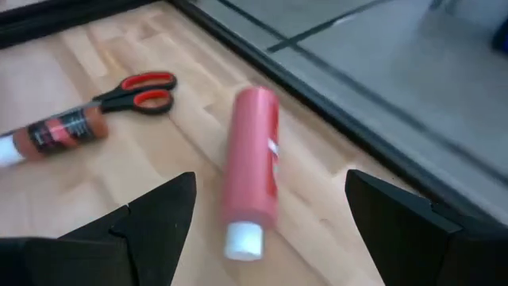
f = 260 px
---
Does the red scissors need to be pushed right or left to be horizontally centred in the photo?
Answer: right
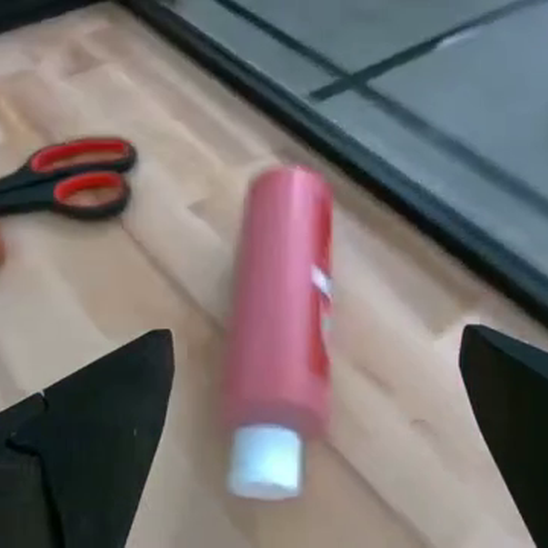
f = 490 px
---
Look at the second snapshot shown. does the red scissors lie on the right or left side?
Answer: left
